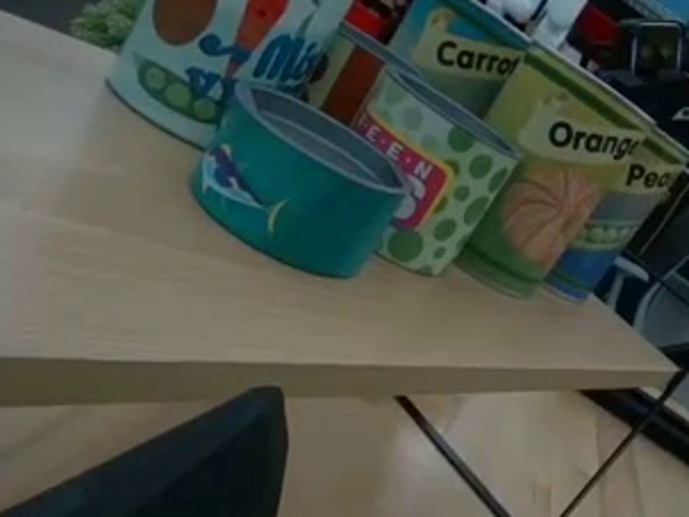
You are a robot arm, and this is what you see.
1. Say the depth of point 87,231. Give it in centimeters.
18.3 cm
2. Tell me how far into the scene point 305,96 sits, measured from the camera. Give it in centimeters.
29.2 cm
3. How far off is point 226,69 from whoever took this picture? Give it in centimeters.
26.2 cm
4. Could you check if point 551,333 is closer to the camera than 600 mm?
yep
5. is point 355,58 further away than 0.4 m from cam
nope
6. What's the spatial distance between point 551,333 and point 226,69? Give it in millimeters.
166 mm
